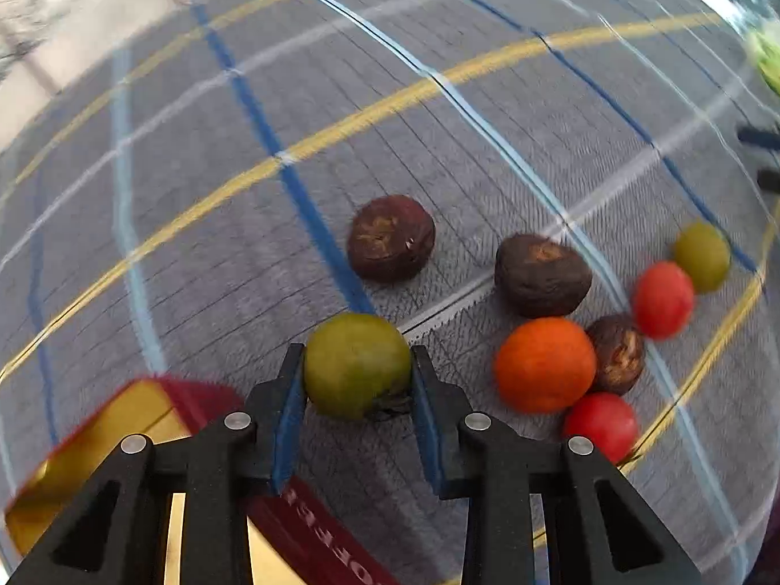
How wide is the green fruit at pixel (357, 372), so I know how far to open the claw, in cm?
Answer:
around 3.5 cm
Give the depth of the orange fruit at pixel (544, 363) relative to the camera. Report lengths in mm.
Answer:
around 98 mm
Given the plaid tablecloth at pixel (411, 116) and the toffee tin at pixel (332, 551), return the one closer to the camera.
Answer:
the toffee tin
